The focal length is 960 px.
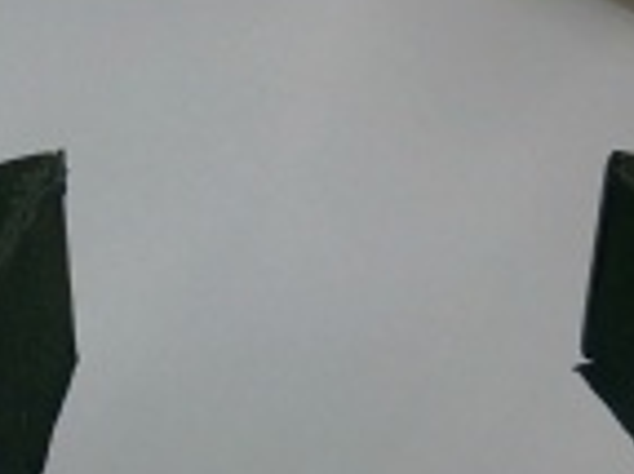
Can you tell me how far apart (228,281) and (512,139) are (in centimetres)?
11.2

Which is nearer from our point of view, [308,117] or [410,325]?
[410,325]

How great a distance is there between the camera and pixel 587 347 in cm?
11.1

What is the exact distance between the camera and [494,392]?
253mm

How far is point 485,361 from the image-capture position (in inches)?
10.20

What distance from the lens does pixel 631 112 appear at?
13.20 inches

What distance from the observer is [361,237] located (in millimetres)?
285

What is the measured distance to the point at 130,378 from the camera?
0.800ft

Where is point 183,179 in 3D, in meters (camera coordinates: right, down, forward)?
(-0.041, -0.018, 0.294)

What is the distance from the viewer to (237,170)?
29.8 centimetres

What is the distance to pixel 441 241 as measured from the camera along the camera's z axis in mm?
287

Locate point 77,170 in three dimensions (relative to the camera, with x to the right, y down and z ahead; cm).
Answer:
(-7.3, -2.0, 29.1)

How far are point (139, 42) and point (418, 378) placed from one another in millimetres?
161

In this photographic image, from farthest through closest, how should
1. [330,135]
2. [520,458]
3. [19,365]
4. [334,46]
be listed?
[334,46] > [330,135] > [520,458] > [19,365]

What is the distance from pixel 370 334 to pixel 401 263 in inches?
1.10

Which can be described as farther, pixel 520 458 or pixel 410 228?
pixel 410 228

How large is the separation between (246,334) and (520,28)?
175 millimetres

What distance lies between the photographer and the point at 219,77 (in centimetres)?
32.8

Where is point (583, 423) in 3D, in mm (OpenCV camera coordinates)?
(68, 48, 250)

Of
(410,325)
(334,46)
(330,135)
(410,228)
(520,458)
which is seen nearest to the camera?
(520,458)

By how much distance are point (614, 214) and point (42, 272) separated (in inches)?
2.34

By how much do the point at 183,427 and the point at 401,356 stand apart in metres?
0.061

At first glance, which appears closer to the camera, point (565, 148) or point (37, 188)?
point (37, 188)
